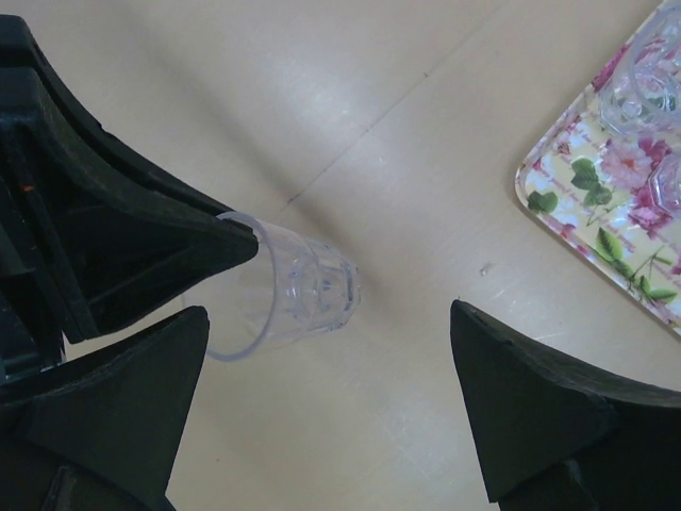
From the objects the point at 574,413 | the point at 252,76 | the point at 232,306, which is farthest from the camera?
the point at 252,76

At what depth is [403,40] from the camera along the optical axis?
1.035ft

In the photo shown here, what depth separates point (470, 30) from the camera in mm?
307

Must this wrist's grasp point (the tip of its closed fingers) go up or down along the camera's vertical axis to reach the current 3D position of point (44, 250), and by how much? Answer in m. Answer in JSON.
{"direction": "up", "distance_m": 0.021}

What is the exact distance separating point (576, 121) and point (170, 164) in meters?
0.316

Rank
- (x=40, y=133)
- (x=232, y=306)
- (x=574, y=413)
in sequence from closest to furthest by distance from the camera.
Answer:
(x=574, y=413) → (x=40, y=133) → (x=232, y=306)

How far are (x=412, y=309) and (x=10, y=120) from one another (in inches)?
10.73

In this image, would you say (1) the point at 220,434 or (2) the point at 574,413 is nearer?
(2) the point at 574,413

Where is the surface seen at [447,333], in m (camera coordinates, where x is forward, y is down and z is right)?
(0.321, 0.058, 0.080)

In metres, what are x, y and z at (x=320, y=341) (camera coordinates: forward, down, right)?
(0.338, 0.066, -0.018)

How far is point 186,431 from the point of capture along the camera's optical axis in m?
0.361

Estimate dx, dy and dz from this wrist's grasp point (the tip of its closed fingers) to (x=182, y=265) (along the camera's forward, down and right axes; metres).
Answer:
(0.032, -0.016, -0.064)

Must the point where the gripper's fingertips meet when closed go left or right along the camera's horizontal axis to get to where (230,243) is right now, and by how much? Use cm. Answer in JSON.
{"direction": "left", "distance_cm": 4.5}

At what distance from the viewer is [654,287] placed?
29.2 centimetres

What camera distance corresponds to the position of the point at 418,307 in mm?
324

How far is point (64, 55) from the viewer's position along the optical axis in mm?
363

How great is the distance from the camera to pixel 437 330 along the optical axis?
322mm

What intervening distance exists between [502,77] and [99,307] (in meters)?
0.297

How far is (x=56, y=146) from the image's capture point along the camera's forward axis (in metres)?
0.106

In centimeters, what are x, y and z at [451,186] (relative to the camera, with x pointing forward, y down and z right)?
(31.5, -5.4, 8.2)

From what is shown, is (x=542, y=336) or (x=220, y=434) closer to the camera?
(x=542, y=336)

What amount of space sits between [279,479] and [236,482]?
3.8 cm

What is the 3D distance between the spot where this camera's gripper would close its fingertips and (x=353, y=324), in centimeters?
18.7

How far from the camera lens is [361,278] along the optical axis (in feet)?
1.082

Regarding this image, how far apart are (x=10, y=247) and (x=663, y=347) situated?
374 millimetres

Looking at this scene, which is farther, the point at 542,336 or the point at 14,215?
the point at 542,336

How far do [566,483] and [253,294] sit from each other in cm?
21.1
